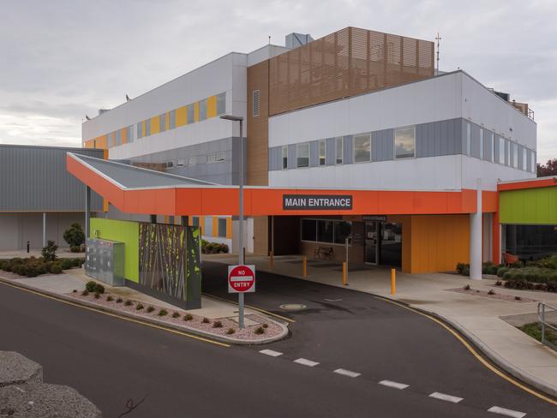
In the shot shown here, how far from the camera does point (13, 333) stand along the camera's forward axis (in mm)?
16250

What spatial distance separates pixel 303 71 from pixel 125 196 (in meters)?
19.9

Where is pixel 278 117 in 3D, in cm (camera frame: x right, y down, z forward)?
(-3, -707, 4103)

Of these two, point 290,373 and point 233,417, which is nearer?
point 233,417

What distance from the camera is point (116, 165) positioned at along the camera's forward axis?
1315 inches

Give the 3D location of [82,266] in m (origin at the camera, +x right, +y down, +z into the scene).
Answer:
(-12.52, 3.70, 33.88)

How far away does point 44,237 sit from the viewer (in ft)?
155

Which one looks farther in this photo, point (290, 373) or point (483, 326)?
point (483, 326)

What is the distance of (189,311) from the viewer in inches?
772

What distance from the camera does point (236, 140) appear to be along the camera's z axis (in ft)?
145

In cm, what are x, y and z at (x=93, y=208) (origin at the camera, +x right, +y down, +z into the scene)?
(-1772, -4, 5084)

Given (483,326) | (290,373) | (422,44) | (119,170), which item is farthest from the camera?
(422,44)

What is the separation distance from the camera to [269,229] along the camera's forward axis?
4272 centimetres

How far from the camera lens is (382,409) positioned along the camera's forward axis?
10141 mm

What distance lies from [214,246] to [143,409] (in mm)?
34926

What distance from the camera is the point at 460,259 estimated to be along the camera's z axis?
31.9m

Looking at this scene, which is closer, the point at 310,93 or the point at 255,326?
the point at 255,326

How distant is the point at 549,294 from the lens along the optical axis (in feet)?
78.2

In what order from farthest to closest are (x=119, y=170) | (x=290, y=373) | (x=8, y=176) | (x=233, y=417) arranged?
(x=8, y=176)
(x=119, y=170)
(x=290, y=373)
(x=233, y=417)

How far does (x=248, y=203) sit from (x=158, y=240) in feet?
16.0

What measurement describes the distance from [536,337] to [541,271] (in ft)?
38.3

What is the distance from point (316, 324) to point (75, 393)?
11.5 m

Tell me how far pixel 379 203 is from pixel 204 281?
34.1ft
